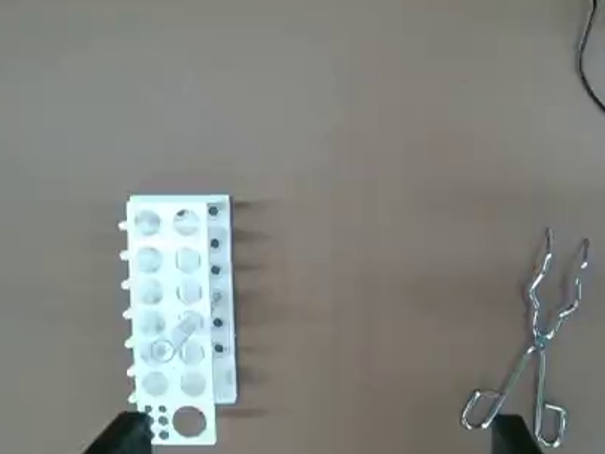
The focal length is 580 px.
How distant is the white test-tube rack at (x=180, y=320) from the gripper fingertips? 38.1 centimetres.
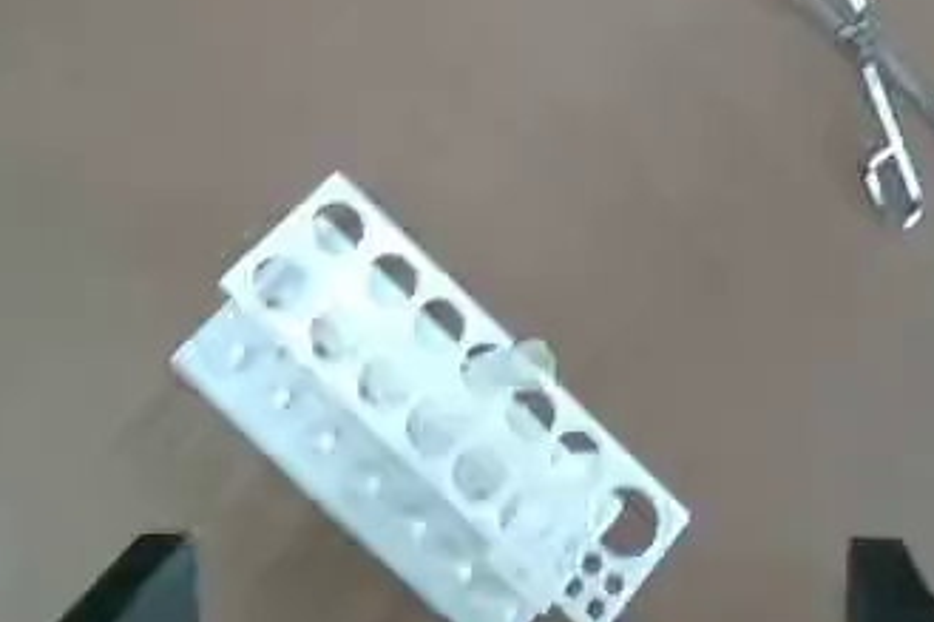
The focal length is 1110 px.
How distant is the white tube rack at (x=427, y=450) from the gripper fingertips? 32.0 centimetres.
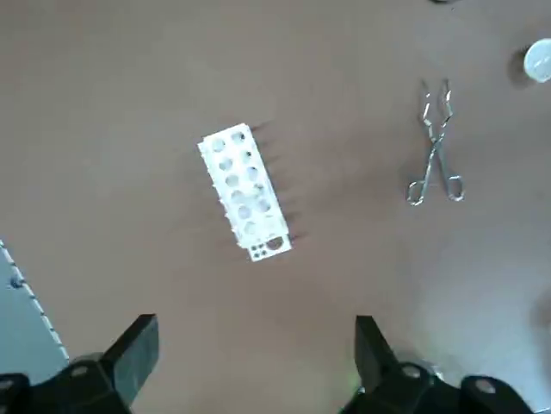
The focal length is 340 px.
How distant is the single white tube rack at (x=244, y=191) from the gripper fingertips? 40.1 centimetres.
